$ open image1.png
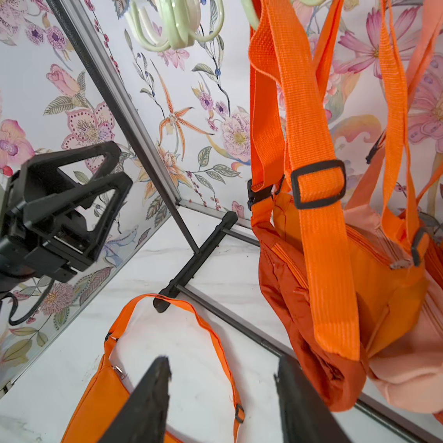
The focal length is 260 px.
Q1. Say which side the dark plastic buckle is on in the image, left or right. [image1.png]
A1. right

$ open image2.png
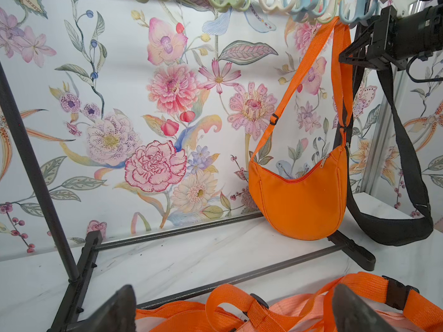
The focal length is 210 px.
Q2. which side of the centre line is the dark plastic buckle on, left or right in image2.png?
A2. right

